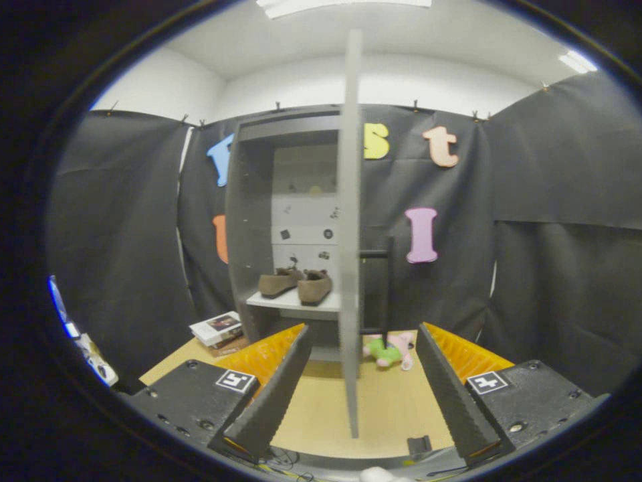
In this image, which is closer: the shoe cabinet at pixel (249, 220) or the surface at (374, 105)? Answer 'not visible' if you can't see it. shoe cabinet at pixel (249, 220)
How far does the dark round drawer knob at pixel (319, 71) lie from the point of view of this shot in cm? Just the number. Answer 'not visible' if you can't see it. not visible
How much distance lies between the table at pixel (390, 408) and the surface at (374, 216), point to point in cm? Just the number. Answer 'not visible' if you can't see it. 85.4
